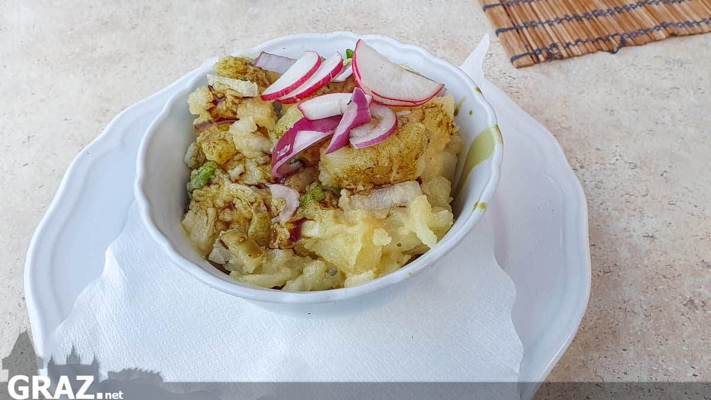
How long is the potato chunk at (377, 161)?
around 3.9 centimeters
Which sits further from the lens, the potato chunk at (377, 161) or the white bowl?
I think the white bowl.
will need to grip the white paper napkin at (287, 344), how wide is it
My estimate is 17.0 centimeters.
